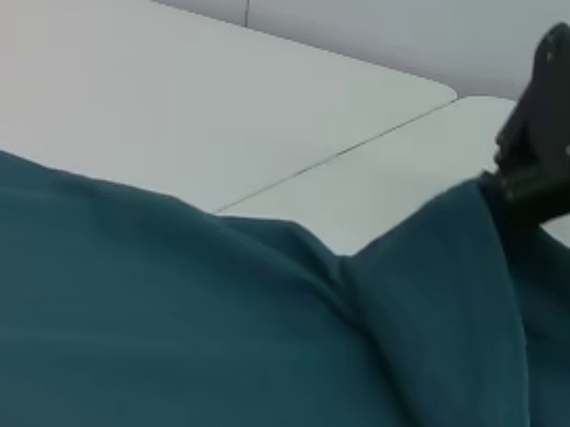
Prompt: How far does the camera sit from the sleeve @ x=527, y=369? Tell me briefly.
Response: About 484 mm from the camera.

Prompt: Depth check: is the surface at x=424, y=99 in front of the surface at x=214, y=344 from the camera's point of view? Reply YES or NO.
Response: NO

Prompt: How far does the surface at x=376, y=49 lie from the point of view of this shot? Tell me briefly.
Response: Estimated at 926 mm.

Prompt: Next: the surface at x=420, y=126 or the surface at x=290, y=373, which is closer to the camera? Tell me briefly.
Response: Should be the surface at x=290, y=373.

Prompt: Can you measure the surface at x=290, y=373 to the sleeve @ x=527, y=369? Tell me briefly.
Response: Estimated: 90 mm.

